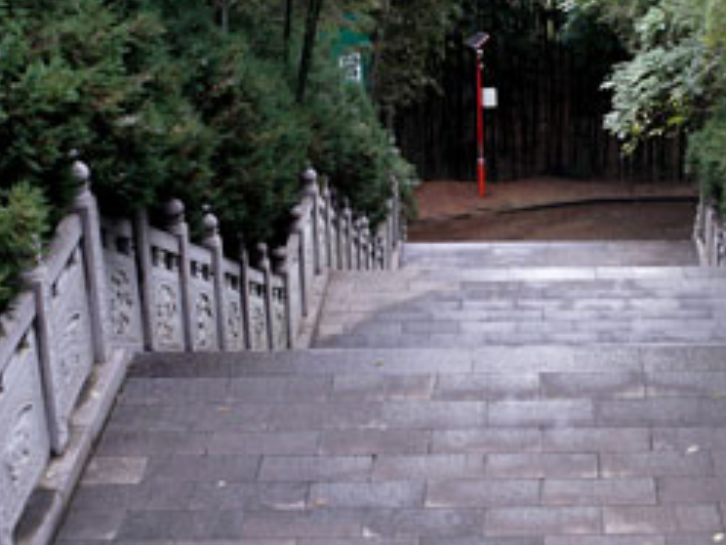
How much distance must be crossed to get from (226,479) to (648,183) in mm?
20281

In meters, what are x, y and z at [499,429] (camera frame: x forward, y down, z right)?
(5.81, 0.76, 0.66)

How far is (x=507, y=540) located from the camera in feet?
16.3

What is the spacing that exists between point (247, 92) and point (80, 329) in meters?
2.84

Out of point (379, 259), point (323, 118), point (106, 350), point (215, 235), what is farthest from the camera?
point (379, 259)

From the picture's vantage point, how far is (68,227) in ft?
19.9

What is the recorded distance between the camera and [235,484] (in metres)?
5.59

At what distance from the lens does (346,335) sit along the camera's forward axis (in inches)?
417

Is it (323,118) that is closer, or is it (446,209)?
(323,118)

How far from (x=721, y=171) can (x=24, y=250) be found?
36.3ft

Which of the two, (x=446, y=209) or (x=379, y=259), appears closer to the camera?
(x=379, y=259)

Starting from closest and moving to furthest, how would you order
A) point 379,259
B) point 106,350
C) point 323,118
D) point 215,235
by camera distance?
point 106,350
point 215,235
point 323,118
point 379,259

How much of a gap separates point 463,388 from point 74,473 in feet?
6.20

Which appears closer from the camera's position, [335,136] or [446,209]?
[335,136]

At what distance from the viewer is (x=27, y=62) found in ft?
18.3

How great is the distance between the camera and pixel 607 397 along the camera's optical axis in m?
6.00

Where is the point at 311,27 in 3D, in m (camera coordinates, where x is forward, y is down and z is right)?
(11.65, -2.33, -0.46)

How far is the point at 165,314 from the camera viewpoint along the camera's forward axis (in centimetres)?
736

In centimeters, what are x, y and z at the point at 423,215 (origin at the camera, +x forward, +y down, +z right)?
(2336, -111, 119)

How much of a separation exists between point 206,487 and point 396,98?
59.1ft

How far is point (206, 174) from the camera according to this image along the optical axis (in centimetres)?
778

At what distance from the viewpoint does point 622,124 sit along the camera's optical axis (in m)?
14.0

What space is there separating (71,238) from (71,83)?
0.91 m
